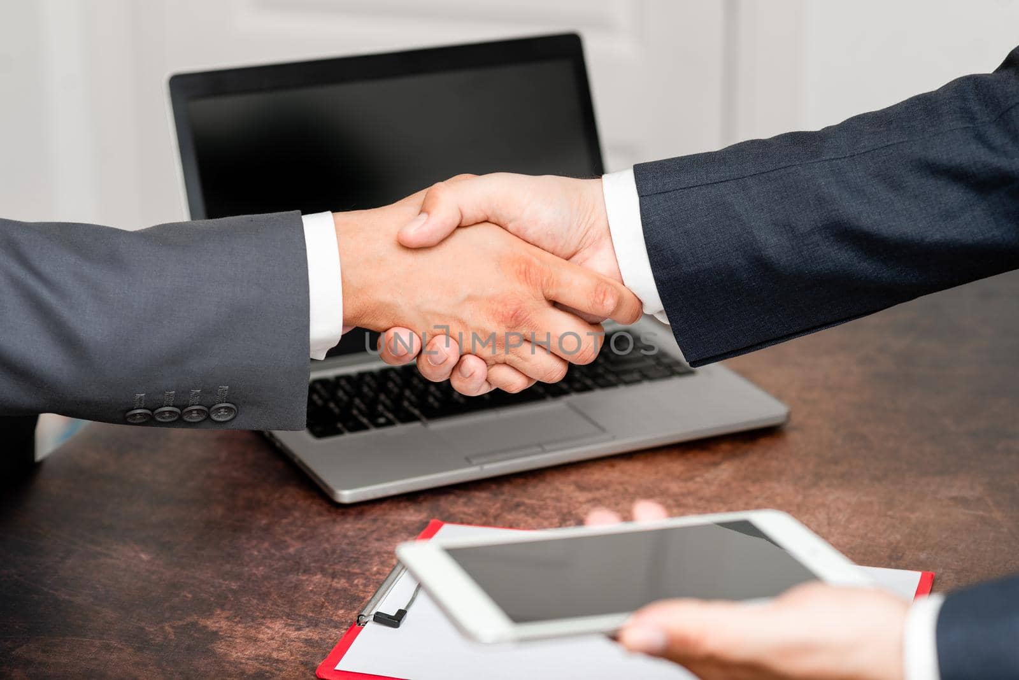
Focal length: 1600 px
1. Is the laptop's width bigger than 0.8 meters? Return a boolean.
false
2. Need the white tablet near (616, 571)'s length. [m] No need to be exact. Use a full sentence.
A ruler laid along the white tablet near (616, 571) would read about 0.2 meters.
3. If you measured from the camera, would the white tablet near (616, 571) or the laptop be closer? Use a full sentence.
In the comparison between the white tablet near (616, 571) and the laptop, the closer to the camera is the white tablet.
